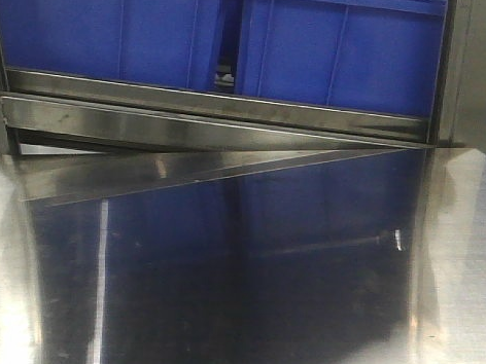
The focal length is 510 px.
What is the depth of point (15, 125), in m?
0.67
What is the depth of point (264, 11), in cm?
68.3
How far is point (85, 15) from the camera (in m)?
0.70
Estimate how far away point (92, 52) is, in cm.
72.3
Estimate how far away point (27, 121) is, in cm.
66.3
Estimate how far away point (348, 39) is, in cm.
69.6
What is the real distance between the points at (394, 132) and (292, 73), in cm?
16.5
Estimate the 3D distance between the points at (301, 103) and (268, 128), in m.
0.06
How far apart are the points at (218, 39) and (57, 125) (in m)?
0.27
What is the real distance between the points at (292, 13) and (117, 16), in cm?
24.2
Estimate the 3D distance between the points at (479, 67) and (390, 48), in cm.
12.2
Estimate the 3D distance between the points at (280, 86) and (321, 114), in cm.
7.3
